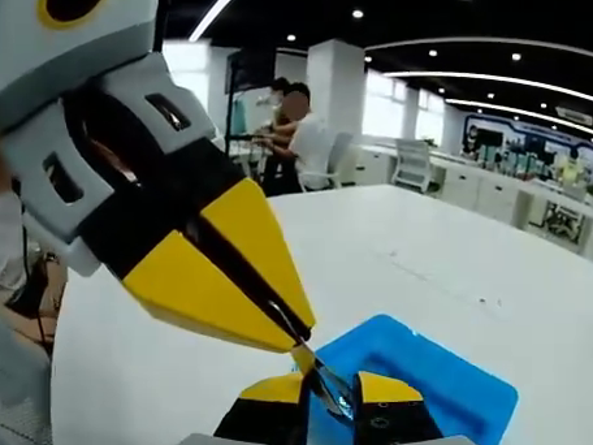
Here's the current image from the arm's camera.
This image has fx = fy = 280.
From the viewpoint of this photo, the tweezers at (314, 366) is 86mm away.
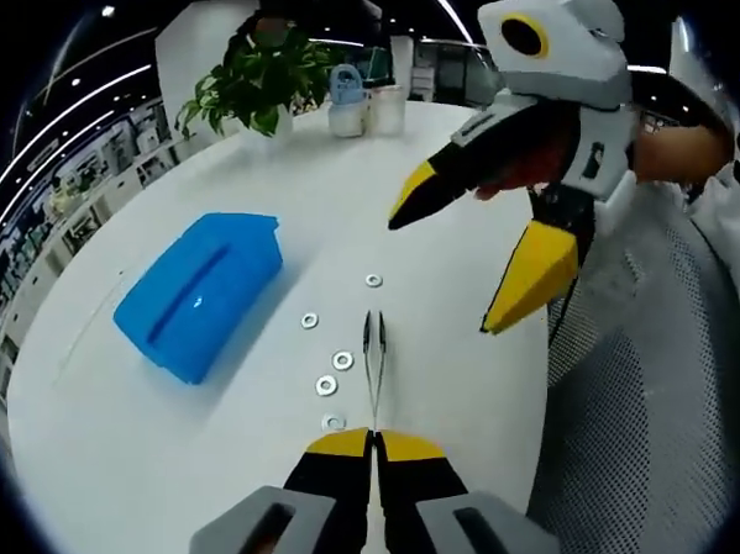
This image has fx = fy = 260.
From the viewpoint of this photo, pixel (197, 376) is 167mm away.
